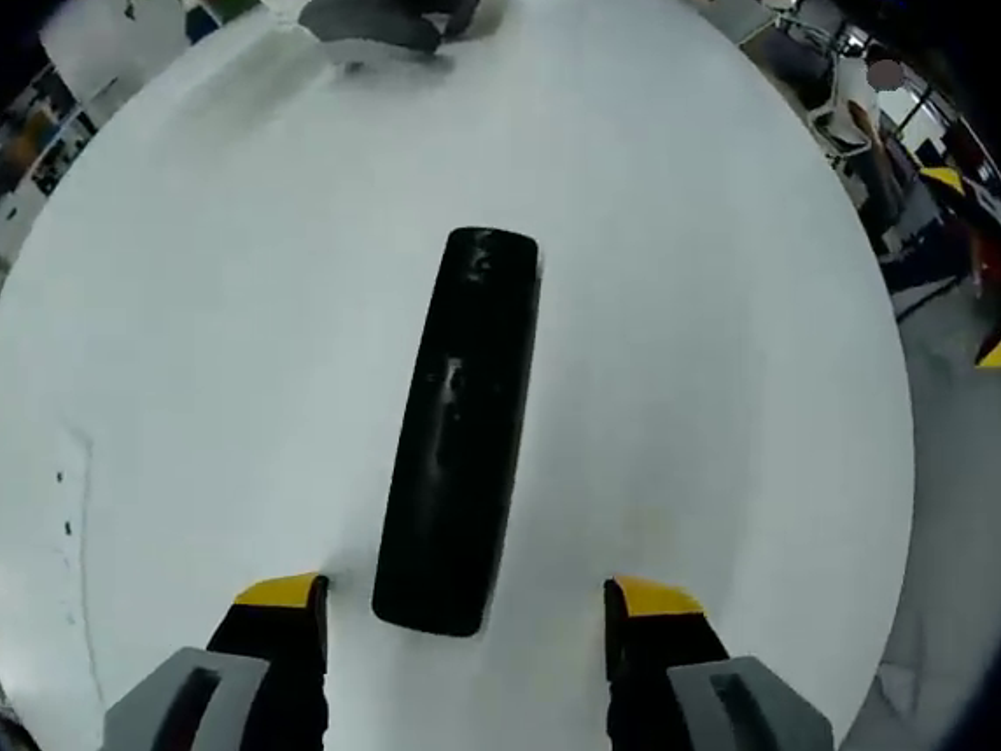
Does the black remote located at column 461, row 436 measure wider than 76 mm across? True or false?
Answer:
False
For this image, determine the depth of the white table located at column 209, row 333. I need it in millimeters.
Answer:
Its depth is about 151 mm.
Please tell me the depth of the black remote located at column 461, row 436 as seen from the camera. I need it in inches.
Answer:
Roughly 5 in.
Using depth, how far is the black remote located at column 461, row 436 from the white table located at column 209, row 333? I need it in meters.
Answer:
0.14 m
